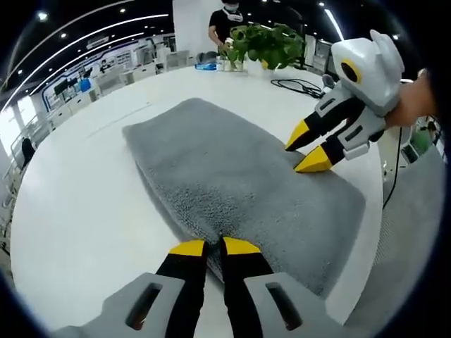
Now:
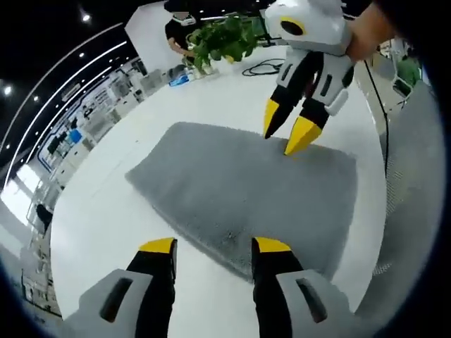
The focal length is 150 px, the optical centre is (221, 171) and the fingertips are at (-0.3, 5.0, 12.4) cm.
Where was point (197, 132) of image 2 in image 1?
[213, 113]
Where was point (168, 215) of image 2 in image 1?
[153, 180]
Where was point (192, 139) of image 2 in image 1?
[207, 117]
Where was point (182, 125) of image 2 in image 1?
[198, 102]
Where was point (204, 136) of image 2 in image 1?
[221, 118]
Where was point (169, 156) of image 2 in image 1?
[178, 124]
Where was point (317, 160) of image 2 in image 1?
[326, 187]
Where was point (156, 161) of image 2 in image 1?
[161, 127]
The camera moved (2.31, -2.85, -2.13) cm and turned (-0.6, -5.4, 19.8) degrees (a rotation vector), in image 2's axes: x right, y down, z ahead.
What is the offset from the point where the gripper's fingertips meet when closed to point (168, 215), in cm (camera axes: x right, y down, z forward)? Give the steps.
In image 1: (153, 180)
Lens distortion: too large to triangulate
Depth: about 19.2 cm
Right of the camera: about -7.3 cm
Down from the camera: about 6.0 cm
Offset = (right, down, depth) - fingertips = (-7.3, 6.0, 19.2) - (-0.3, 5.0, 12.4) = (-7.0, 1.0, 6.8) cm
If I closed now, would that point be between the fingertips? no
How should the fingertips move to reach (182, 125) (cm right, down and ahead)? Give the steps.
In image 1: (198, 102)
Lens distortion: too large to triangulate
Depth: about 32.2 cm
Right of the camera: about -8.9 cm
Down from the camera: about -10.4 cm
Offset = (right, down, depth) - fingertips = (-8.9, -10.4, 32.2) - (-0.3, 5.0, 12.4) = (-8.6, -15.4, 19.8) cm
If I closed now, would that point be between the fingertips? no
